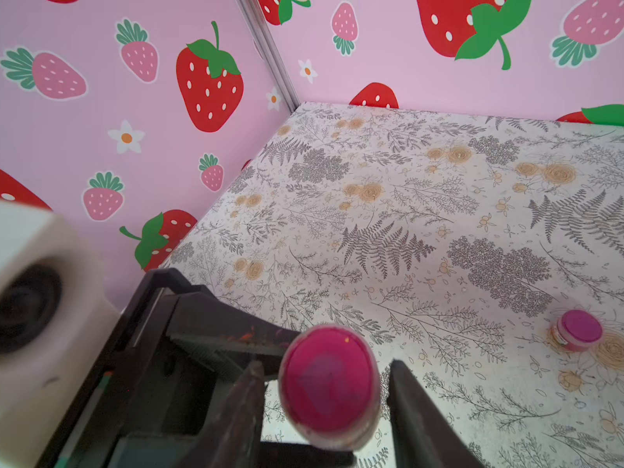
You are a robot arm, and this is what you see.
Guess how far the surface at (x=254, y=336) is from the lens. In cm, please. 10.6 cm
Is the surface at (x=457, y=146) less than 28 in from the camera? yes
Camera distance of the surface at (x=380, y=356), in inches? 13.8 in
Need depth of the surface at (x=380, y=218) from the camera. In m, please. 0.466 m
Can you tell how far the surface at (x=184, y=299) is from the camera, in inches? 4.6 in
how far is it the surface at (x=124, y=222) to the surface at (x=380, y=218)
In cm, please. 56.3 cm
